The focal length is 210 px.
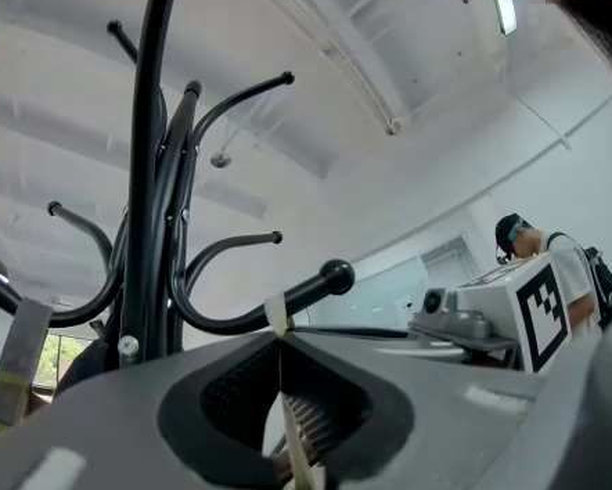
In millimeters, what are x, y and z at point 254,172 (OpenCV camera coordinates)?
(-737, -1055, 2829)

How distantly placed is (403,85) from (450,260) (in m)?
3.422

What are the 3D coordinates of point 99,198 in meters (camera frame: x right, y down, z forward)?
(-3.222, -0.691, 2.277)

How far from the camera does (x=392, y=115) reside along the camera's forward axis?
2227 mm

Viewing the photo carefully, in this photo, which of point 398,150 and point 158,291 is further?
point 398,150

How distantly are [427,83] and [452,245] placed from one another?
9.916 ft

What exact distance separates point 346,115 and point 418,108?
2.962 ft

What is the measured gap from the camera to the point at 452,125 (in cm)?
208.5

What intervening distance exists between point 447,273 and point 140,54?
4.924 m

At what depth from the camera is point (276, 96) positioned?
6.213 ft

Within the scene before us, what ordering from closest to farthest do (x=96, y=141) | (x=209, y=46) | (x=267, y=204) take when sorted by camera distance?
1. (x=209, y=46)
2. (x=96, y=141)
3. (x=267, y=204)

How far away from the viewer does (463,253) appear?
3.791 m

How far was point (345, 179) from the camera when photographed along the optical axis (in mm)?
2942

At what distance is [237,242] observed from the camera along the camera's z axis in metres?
0.240

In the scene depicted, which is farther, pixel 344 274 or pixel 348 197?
pixel 348 197

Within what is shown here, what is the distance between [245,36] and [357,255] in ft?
8.633

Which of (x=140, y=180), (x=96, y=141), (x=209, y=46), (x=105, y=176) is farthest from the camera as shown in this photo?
(x=105, y=176)

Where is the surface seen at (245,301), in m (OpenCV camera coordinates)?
(-1.085, 1.047, 3.667)

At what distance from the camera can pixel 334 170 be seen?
305.3 centimetres

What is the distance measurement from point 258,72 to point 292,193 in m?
1.985

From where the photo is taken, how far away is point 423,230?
2298 millimetres

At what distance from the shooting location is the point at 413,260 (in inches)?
154.98

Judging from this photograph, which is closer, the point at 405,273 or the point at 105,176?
the point at 105,176
